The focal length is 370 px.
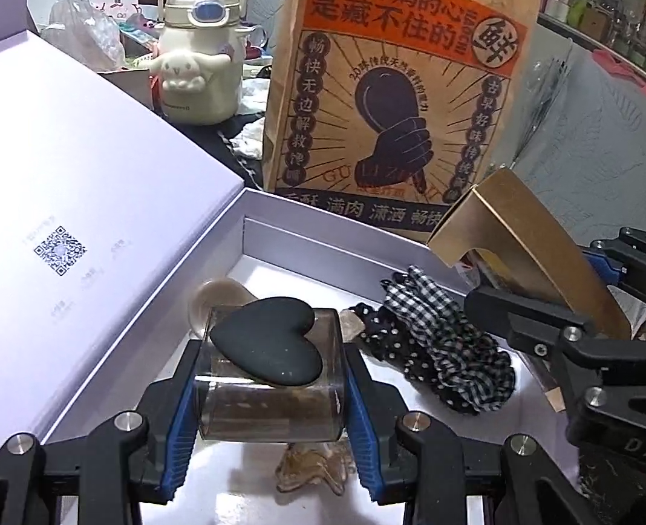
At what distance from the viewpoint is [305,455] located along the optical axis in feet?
0.482

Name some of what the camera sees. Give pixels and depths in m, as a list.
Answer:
- open box [210, 233]: 0.190 m
- jar [270, 402]: 0.095 m
- trinket [313, 469]: 0.146 m

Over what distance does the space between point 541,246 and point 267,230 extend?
16.3 cm

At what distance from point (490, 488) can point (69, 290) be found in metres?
0.161

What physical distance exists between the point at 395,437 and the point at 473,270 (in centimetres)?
9.4

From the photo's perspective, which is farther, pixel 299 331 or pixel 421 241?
pixel 421 241

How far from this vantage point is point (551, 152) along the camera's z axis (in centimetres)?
66.0

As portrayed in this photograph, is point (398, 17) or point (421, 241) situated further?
point (421, 241)

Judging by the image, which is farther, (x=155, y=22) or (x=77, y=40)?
(x=155, y=22)

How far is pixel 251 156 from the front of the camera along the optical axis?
1.130 feet

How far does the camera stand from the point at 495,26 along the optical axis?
0.168 m

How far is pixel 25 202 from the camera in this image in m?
0.129

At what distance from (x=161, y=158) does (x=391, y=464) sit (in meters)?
0.187

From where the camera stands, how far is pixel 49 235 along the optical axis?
131mm

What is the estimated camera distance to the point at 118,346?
0.135 meters

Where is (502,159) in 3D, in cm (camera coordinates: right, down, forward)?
(83.8, -45.8, 151.7)

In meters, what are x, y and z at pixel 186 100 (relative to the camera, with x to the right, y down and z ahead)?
(-0.135, -0.166, 0.334)

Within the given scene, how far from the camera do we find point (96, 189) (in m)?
0.155
